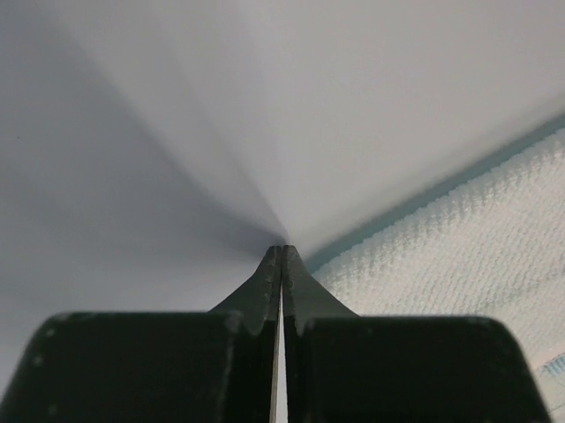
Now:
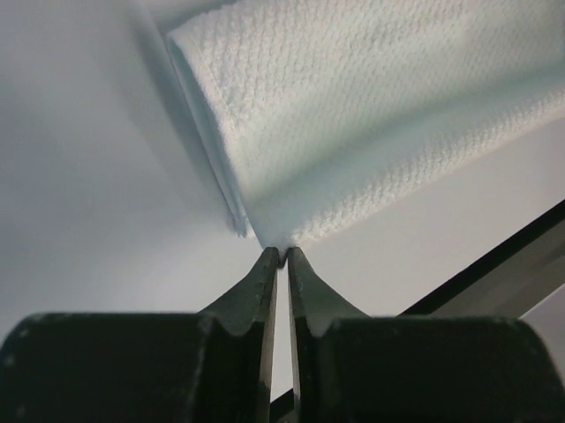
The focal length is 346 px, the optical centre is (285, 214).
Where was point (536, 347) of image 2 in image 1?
on the gripper
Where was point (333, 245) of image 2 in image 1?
out of view
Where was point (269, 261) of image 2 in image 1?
on the gripper
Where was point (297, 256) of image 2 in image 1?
on the gripper
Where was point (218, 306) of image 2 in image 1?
on the gripper
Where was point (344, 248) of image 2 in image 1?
out of view
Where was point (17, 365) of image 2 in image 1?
on the gripper
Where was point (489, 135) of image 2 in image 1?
out of view
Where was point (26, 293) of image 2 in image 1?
out of view
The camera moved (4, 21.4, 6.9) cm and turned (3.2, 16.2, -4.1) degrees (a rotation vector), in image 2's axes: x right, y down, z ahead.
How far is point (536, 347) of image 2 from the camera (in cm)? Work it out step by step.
Same point in image 1: it moves with the camera, so can't triangulate
Estimated depth ≈ 3.3 cm
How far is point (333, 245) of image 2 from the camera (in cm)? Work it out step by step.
Same point in image 1: out of view, so can't triangulate
Estimated depth ≈ 24.0 cm
